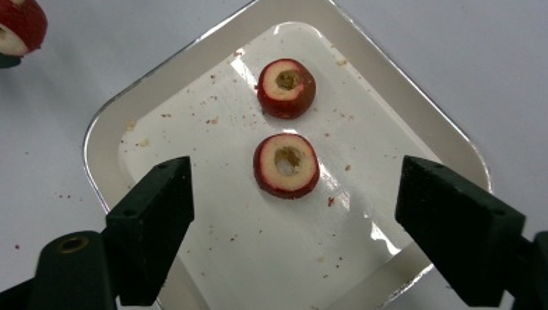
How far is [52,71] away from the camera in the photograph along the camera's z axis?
0.601ft

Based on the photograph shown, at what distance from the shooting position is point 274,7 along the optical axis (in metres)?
0.165

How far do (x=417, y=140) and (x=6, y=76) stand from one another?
0.802 feet

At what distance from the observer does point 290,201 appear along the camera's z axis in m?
0.148

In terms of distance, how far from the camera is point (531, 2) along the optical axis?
16.5 cm

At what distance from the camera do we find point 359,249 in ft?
0.461

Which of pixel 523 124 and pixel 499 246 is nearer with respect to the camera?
pixel 499 246

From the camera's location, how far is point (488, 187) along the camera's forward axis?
127 millimetres

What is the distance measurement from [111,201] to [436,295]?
15.6 cm

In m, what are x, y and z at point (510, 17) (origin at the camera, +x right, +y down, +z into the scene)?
(0.127, -0.074, 0.164)

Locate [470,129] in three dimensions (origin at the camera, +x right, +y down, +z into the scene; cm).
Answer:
(9.8, -1.3, 15.2)

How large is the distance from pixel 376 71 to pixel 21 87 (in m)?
0.209

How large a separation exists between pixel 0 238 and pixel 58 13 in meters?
0.142

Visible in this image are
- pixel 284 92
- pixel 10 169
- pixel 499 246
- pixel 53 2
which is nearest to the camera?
pixel 499 246

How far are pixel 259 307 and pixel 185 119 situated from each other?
102 millimetres

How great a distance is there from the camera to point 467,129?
0.152m

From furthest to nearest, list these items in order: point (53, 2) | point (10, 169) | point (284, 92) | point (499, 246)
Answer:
point (53, 2) > point (10, 169) > point (284, 92) > point (499, 246)

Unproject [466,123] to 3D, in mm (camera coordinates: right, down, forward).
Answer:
(96, -16, 153)

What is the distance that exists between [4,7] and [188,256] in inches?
4.98

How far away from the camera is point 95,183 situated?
14.4cm

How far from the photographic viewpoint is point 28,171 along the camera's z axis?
168mm

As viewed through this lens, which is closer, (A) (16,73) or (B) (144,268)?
(B) (144,268)

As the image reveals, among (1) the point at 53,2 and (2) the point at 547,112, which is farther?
(1) the point at 53,2
